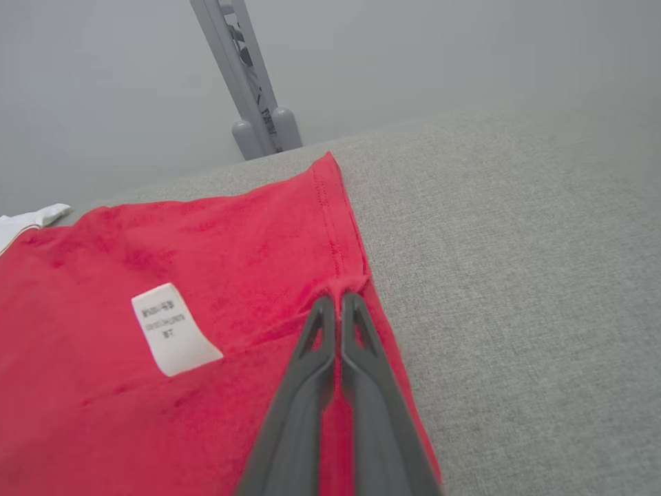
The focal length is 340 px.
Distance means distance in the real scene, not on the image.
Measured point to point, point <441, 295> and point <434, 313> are 1.2 centimetres apart.
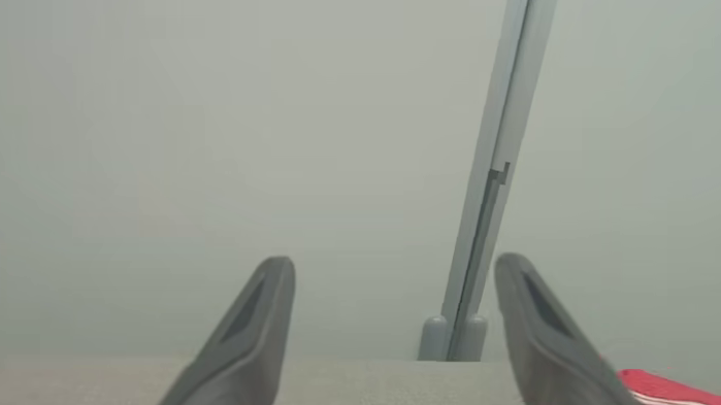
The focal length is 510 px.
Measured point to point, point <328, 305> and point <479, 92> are 37.7 centimetres apart.
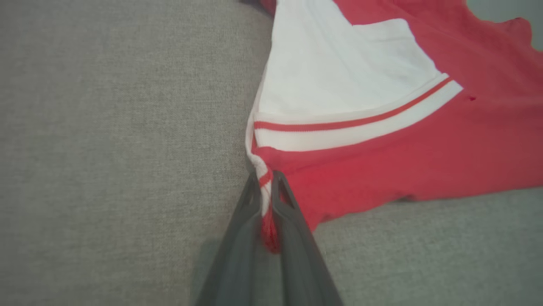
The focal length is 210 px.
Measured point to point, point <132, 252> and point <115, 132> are 5.8 centimetres apart.
